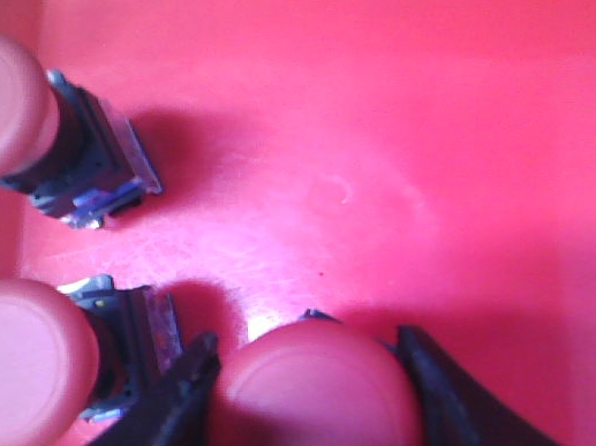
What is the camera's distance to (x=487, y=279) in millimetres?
188

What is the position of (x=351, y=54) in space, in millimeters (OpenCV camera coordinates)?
(19, -61, 206)

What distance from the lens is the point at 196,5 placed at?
216 millimetres

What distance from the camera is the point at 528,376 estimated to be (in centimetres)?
18.2

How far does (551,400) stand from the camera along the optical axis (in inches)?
7.07

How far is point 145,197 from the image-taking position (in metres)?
0.206

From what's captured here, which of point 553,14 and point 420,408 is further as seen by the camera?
point 553,14

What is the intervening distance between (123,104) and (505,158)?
0.139m

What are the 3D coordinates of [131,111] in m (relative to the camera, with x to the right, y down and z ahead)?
(-0.062, -0.041, 0.212)

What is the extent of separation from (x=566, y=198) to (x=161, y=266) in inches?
5.52

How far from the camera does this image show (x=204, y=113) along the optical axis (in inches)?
8.21

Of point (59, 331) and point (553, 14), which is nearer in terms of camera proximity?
point (59, 331)

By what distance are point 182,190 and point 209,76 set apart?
0.144 feet

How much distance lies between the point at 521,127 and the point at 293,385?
142 millimetres

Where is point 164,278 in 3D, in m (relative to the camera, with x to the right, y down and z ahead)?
(-0.047, 0.019, 0.200)

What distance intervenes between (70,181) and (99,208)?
0.019m

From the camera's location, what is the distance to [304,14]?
21.0 cm

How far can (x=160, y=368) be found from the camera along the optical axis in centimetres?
17.0

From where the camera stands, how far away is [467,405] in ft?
0.269

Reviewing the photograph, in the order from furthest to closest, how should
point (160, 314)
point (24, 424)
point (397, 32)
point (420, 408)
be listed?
point (397, 32)
point (160, 314)
point (24, 424)
point (420, 408)

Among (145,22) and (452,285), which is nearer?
(452,285)

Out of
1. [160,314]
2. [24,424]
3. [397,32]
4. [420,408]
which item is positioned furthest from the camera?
[397,32]

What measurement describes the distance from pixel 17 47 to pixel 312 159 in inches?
3.89
